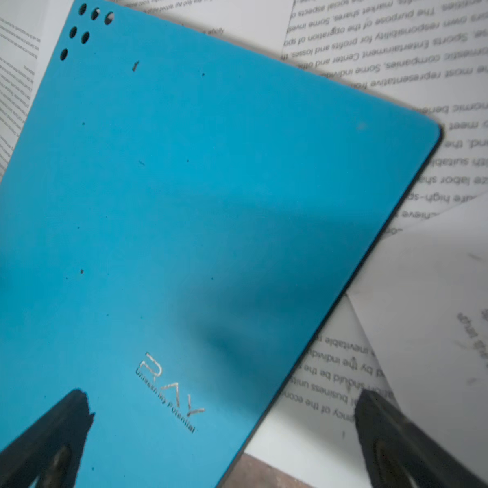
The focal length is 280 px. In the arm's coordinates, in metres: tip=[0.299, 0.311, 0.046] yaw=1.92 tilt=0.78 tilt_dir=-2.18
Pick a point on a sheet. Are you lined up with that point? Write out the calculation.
Sheet: pixel (485, 299)
Where the gripper would land if lowered vertically: (249, 378)
Offset right in the picture ~ 0.082 m
Offset up in the picture ~ 0.032 m
Picture right, in the arm's axes = (cos(yaw), sin(yaw)) = (cos(1.92), sin(1.92)) = (-0.342, 0.940)
Picture up, in the arm's axes = (-sin(yaw), cos(yaw)) = (-0.940, -0.342)
Move = offset right * picture right + offset up * picture up = 0.082 * (-0.342, 0.940) + 0.032 * (-0.940, -0.342) = (-0.058, 0.066) m
New position = tip + move = (0.299, 0.311) + (-0.058, 0.066) = (0.241, 0.377) m
Length of the move = sqrt((-0.058)**2 + 0.066**2) = 0.088 m
Lined up (within 0.02 m)? 0.088 >= 0.02, so no
